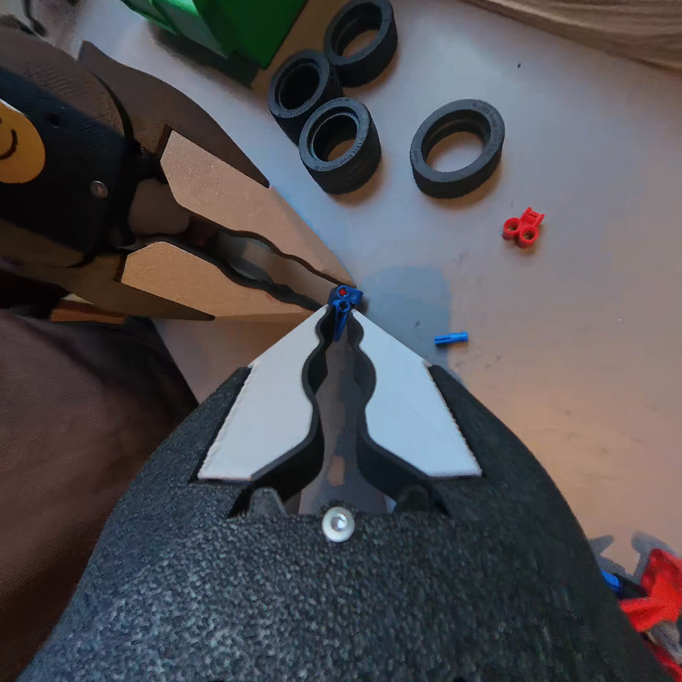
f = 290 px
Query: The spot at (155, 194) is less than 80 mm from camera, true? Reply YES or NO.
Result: NO
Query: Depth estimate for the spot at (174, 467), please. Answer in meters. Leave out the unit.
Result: 0.065
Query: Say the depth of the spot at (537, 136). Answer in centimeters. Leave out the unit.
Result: 13.7
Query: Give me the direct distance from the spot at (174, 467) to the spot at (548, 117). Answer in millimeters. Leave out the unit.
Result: 205
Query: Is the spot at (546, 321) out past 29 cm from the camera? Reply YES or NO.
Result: NO
